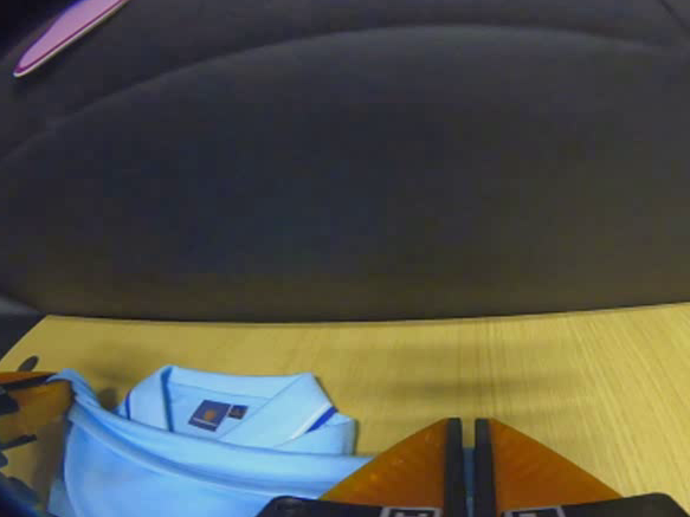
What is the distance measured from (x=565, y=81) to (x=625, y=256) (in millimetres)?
150

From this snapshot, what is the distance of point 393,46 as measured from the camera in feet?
0.483

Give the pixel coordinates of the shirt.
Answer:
(156,489)

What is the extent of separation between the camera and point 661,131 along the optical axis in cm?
12.9

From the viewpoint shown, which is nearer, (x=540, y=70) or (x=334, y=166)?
(x=540, y=70)

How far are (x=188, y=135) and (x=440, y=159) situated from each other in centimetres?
17.0

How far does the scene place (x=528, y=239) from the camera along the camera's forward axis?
0.208m

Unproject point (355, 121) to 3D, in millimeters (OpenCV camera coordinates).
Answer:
(0, -84, 182)

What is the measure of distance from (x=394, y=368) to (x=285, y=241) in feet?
0.412

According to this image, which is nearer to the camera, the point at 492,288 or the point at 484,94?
the point at 484,94

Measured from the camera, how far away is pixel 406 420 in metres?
0.191

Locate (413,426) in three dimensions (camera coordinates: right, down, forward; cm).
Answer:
(3.4, 11.0, 18.5)

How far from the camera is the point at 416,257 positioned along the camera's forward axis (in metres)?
0.237

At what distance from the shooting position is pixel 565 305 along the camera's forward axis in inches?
9.42

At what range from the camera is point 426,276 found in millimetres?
247

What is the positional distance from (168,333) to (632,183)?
44.2 centimetres

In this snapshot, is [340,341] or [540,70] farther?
[340,341]

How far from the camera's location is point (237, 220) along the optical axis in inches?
9.87
